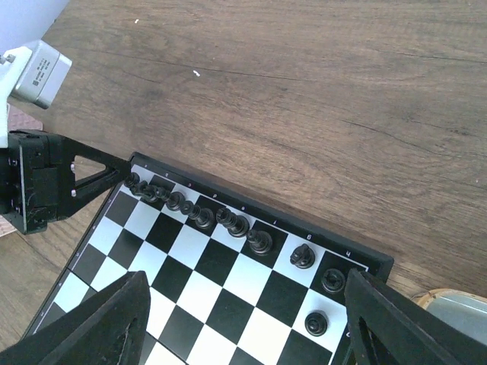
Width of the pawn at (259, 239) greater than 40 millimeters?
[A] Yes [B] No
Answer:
B
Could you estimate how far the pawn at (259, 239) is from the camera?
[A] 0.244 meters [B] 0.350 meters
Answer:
A
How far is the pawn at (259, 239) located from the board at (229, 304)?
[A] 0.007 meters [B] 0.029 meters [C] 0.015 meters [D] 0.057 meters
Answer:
D
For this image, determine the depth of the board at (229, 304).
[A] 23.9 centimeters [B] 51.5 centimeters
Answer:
A
